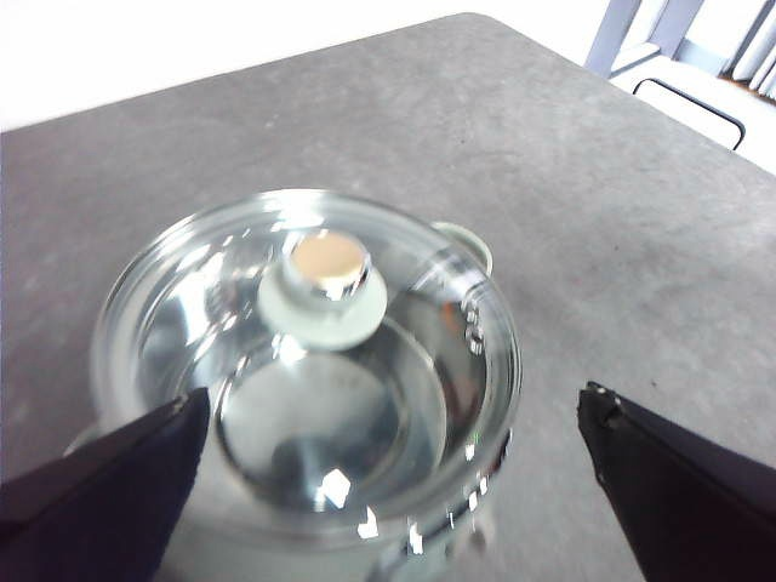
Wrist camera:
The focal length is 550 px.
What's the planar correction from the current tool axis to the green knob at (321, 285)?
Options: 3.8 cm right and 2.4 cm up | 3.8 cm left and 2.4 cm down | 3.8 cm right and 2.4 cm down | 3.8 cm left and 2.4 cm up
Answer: 3.8 cm left and 2.4 cm down
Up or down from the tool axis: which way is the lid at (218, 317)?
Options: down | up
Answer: down
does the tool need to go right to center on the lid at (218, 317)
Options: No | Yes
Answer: No
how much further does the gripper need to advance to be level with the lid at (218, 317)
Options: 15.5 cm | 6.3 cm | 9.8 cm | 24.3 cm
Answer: 24.3 cm
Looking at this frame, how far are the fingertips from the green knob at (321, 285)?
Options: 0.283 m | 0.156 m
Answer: 0.156 m
